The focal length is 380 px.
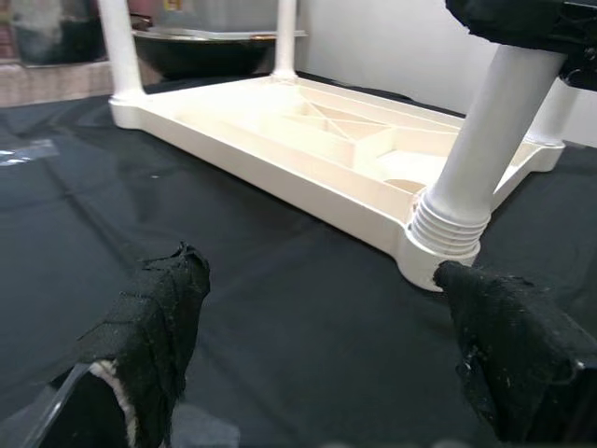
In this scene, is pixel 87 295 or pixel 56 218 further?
pixel 56 218

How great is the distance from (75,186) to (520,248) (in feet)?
1.420

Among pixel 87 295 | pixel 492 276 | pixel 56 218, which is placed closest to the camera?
pixel 492 276

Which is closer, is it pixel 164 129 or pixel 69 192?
pixel 69 192

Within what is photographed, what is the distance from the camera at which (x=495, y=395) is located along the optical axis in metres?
0.077

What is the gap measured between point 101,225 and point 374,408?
0.265m

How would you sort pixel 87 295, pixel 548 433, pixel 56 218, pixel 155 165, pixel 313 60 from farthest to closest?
1. pixel 313 60
2. pixel 155 165
3. pixel 56 218
4. pixel 87 295
5. pixel 548 433

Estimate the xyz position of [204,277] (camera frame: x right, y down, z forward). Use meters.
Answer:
(-0.025, 0.014, 0.096)

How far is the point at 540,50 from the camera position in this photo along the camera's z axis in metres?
0.194

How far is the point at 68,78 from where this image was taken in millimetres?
875

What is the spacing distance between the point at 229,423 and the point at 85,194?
0.282 meters

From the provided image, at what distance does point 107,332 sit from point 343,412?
0.162 meters

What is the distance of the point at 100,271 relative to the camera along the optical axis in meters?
0.274

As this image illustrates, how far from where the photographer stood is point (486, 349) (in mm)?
81

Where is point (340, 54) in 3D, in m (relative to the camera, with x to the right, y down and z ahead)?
(0.085, -0.389, 0.872)

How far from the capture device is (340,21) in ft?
2.761

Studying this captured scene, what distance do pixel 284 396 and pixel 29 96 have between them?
0.962 metres

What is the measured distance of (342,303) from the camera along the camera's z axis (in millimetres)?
262

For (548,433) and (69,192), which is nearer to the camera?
(548,433)

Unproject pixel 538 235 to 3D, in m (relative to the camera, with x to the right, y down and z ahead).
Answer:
(0.225, 0.013, 0.360)

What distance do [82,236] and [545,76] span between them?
0.343 meters

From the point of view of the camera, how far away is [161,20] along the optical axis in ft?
2.747

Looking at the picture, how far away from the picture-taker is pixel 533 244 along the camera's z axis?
346mm
